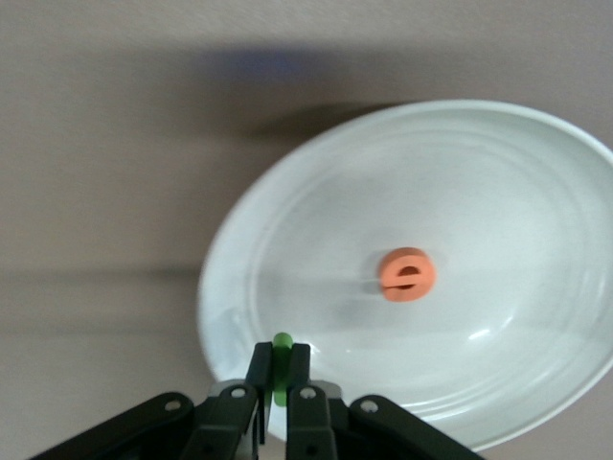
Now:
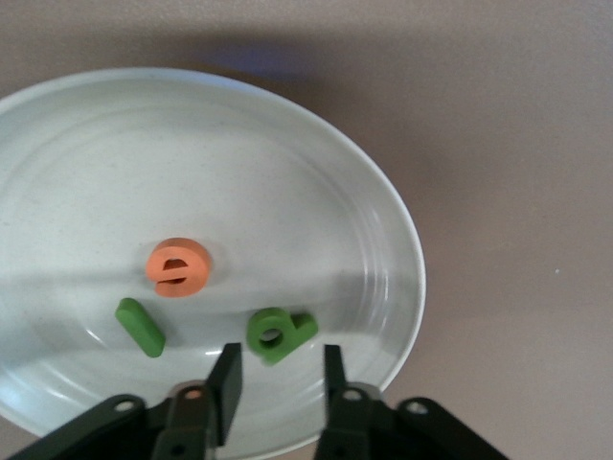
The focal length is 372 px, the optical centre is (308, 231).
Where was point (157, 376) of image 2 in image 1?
[349, 374]
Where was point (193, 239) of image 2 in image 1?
[422, 249]
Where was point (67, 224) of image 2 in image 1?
[316, 231]
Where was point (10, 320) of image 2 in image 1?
[248, 315]
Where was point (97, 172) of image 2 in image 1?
[358, 185]
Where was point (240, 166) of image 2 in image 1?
[483, 185]
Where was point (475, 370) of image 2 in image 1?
out of view
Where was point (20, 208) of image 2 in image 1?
[286, 215]
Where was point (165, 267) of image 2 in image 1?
[397, 274]
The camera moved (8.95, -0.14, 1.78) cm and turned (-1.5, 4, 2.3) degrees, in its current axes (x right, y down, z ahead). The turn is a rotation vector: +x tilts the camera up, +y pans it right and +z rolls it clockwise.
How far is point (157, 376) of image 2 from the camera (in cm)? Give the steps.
Match in image 1: (349, 374)
Lens distortion: small
Corrected for the turn = (349, 374) rotated by (1.5, -4, -2.3) degrees = (328, 361)
Parallax in x = 328 - 157 = 171 px
Pixels from centre = 328 - 308 = 20 px
Depth = (focal length * move right - pixels from centre * move ahead) / parallax = (372 * 8.95 - 20 * 1.78) / 171 = (3329.4 - 35.6) / 171 = 3293.8 / 171 = 19.3 cm
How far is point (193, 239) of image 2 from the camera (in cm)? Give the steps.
Match in image 1: (422, 249)
Lens distortion: small
Corrected for the turn = (422, 249) rotated by (1.5, -4, -2.3) degrees = (394, 235)
Parallax in x = 394 - 193 = 201 px
Pixels from centre = 394 - 308 = 86 px
Depth = (focal length * move right - pixels from centre * move ahead) / parallax = (372 * 8.95 - 86 * 1.78) / 201 = (3329.4 - 153.08) / 201 = 3176.32 / 201 = 15.8 cm
